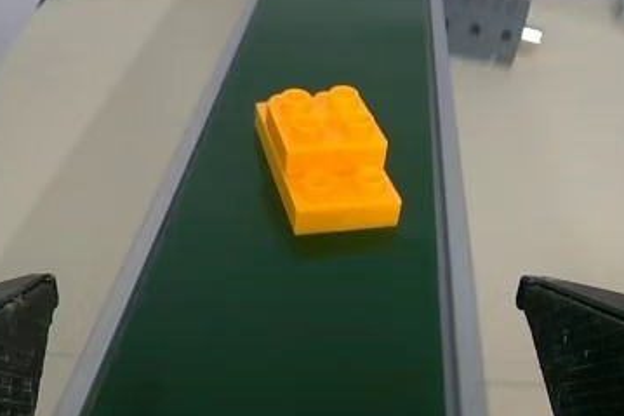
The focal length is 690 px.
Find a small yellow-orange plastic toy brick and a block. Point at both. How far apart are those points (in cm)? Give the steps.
Small yellow-orange plastic toy brick: at (324, 143), depth ≈ 20.1 cm
Block: at (339, 194), depth ≈ 19.4 cm
Gap across the image ≈ 1.6 cm
Depth gap = 20.1 - 19.4 = 0.7 cm
Distance = sqrt(gap across the image^2 + depth gap^2) = sqrt(1.6^2 + 0.7^2) = 1.7 cm
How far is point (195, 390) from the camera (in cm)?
15.5
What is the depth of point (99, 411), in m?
0.150
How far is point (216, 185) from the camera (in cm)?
21.1
